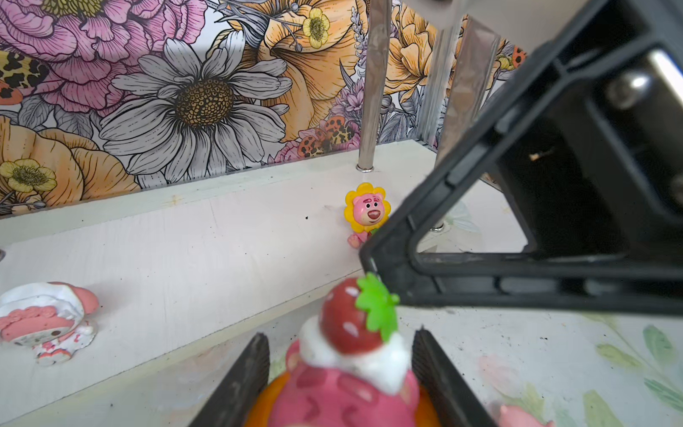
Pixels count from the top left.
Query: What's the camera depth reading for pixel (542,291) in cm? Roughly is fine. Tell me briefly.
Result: 7cm from the camera.
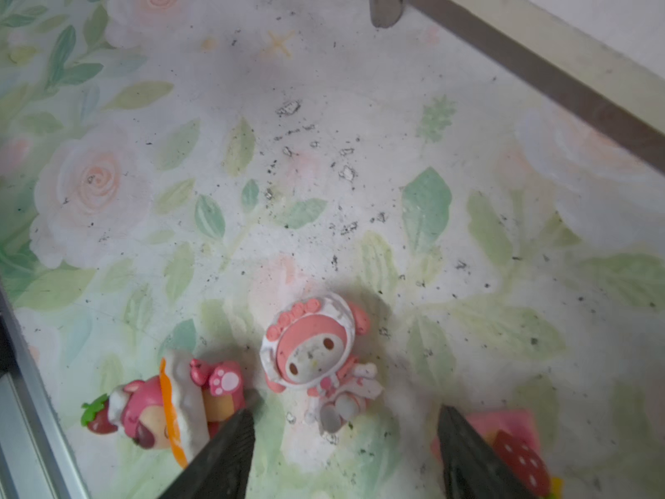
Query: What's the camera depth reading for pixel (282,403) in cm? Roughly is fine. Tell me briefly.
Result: 16cm from the camera.
